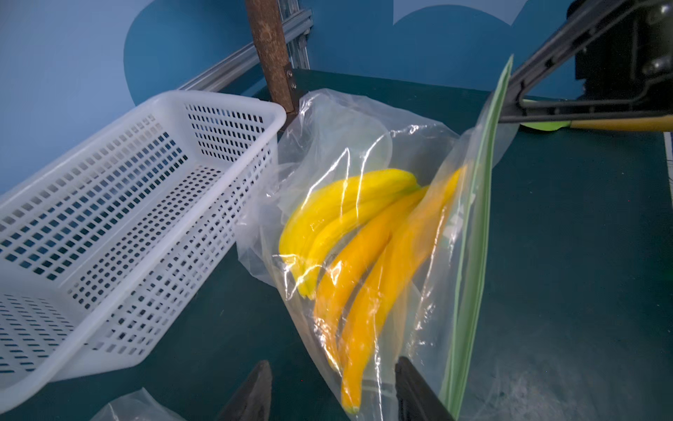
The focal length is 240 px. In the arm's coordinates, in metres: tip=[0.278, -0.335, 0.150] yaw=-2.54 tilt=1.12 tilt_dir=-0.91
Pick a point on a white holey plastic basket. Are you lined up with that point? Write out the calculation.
White holey plastic basket: at (117, 235)
Going straight down, the gripper lands at: (356, 384)
Offset right in the image ≈ -0.337 m
Offset up in the image ≈ 0.177 m
Image right, in the arm's axes = (cos(yaw), sin(yaw)) = (cos(-2.54), sin(-2.54)) = (-0.824, -0.566)
Image up, in the arm's axes = (-sin(yaw), cos(yaw)) = (0.566, -0.824)
Move = offset right * image right + offset up * image up = -0.337 * (-0.824, -0.566) + 0.177 * (0.566, -0.824) = (0.378, 0.045) m
Goal = tip + move = (0.278, -0.335) + (0.378, 0.045) = (0.656, -0.290) m
Distance to move = sqrt(0.378^2 + 0.045^2) = 0.381 m
Lined up (within 0.02 m)? 0.381 >= 0.02, so no
